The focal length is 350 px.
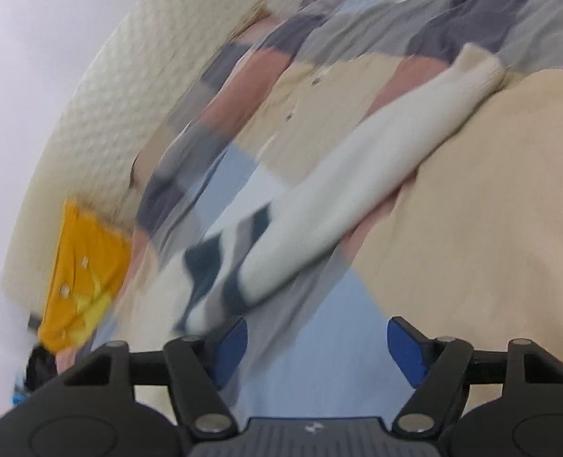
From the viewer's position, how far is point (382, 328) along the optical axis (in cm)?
22.0

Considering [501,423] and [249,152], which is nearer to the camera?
[501,423]

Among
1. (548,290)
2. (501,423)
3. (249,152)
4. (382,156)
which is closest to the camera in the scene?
(501,423)

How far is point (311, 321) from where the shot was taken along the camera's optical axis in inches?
11.34

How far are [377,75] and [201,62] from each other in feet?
2.629

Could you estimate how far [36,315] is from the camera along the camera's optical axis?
1223 millimetres

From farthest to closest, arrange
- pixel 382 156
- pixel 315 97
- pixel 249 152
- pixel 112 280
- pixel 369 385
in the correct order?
1. pixel 112 280
2. pixel 249 152
3. pixel 315 97
4. pixel 382 156
5. pixel 369 385

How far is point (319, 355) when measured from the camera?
0.258 meters

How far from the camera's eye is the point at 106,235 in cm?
106.9

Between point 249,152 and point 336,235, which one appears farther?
point 249,152

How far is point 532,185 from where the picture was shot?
170mm

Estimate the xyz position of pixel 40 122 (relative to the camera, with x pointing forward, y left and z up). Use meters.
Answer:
(1.031, 0.923, 0.404)

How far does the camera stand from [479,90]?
238 millimetres

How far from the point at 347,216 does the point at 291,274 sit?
83 millimetres

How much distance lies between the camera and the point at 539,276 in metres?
0.143

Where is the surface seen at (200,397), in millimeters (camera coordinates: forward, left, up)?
(66, 18, -35)

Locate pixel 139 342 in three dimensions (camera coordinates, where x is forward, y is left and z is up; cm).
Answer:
(64.6, 29.9, -23.1)

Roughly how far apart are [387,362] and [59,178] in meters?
1.258

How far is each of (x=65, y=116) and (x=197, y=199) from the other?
0.700 meters

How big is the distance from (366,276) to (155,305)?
1.499ft

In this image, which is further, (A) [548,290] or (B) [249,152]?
(B) [249,152]

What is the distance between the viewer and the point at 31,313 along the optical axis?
1.213 m

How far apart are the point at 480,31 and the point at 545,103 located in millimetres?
142
